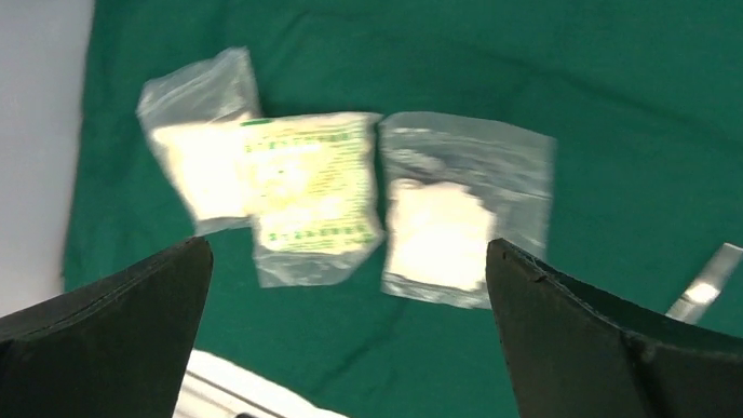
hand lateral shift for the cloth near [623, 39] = Right: 5.8 inches.
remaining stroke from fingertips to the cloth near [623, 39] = 5.9 inches.
